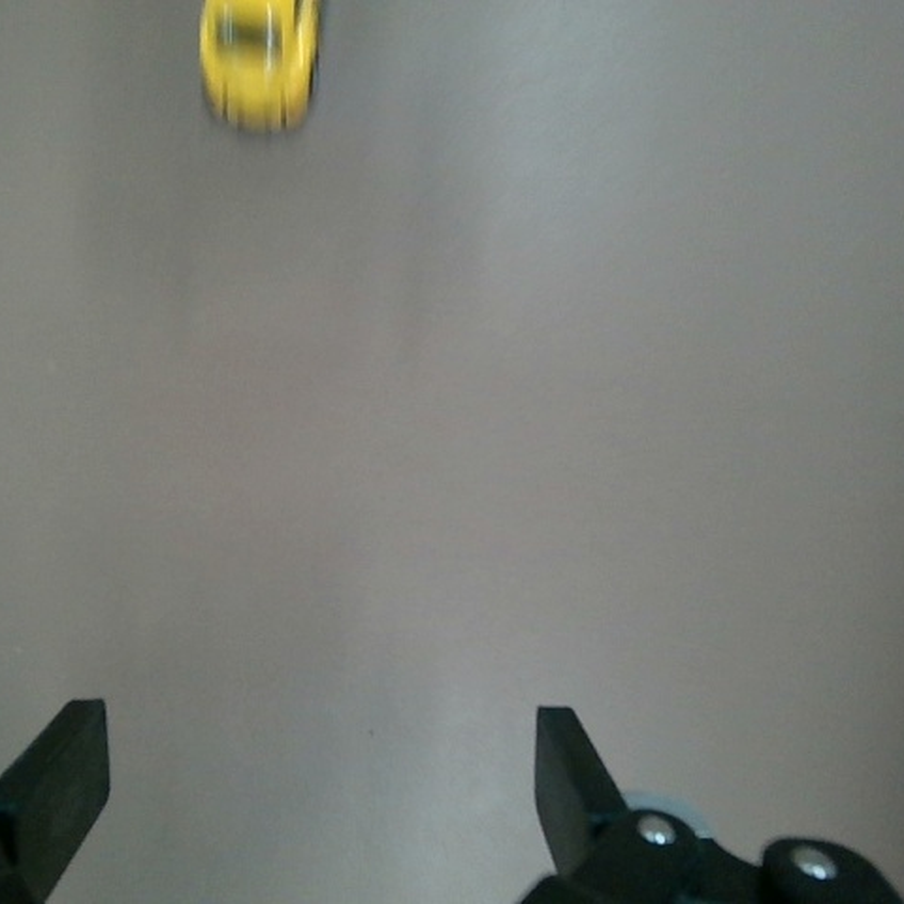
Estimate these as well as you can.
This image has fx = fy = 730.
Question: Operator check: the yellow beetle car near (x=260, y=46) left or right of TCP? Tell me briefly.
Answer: Left!

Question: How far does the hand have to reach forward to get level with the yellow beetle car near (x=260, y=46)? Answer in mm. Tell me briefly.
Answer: Approximately 144mm.

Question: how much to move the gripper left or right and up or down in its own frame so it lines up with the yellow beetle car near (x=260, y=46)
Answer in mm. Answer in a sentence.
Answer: It's 33mm to the left and 204mm up.

